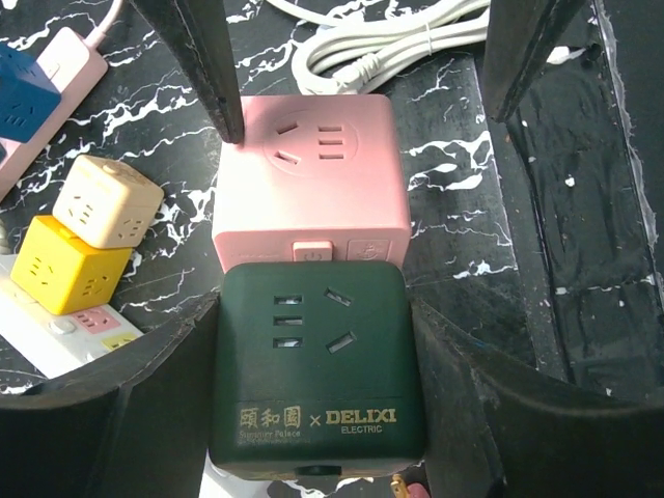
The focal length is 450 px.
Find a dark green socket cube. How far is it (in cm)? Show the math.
Location: (319, 412)
Edges: (216, 372), (416, 368)
Span in pixels = √((416 - 216)² + (372 - 368)²) = 200 px
True span ≈ 5.3 cm
Depth = focal length × true span / span in pixels = 450 × 5.3 / 200 = 11.9 cm
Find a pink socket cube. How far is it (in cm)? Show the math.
Location: (309, 202)
Edges: (217, 184), (403, 179)
Span in pixels = √((403 - 217)² + (184 - 179)²) = 186 px
True span ≈ 5.6 cm
Depth = focal length × true span / span in pixels = 450 × 5.6 / 186 = 13.5 cm
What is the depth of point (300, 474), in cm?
11.3
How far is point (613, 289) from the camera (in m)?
0.30
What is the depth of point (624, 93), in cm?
29.9
